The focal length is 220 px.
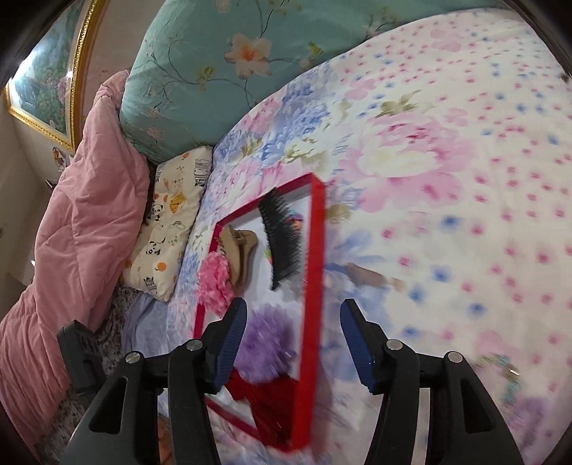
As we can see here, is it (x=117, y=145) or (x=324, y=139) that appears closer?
(x=324, y=139)

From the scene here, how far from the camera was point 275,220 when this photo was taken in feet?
0.876

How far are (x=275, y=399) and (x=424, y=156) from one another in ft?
0.908

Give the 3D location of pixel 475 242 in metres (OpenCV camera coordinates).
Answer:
(0.140, -0.002, 0.123)

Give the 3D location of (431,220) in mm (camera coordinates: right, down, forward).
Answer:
(116, -20, 154)

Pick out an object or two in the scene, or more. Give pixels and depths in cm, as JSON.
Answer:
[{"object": "black comb", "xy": [281, 241], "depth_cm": 24.7}]

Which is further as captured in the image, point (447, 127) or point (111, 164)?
point (111, 164)

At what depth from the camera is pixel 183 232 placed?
1.745ft

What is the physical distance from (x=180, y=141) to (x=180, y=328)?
1.708 ft

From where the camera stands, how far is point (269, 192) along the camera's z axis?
0.282 metres

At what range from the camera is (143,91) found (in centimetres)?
36.6

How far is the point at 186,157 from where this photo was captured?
1.819 ft

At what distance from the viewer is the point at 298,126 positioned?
13.50 inches

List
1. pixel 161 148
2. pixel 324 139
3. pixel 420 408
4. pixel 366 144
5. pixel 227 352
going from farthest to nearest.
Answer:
1. pixel 161 148
2. pixel 324 139
3. pixel 366 144
4. pixel 420 408
5. pixel 227 352

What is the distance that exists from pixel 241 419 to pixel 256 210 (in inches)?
11.27

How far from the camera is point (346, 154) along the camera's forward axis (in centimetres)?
24.7

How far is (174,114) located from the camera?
1.456 ft

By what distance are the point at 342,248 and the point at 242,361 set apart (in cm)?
15.2
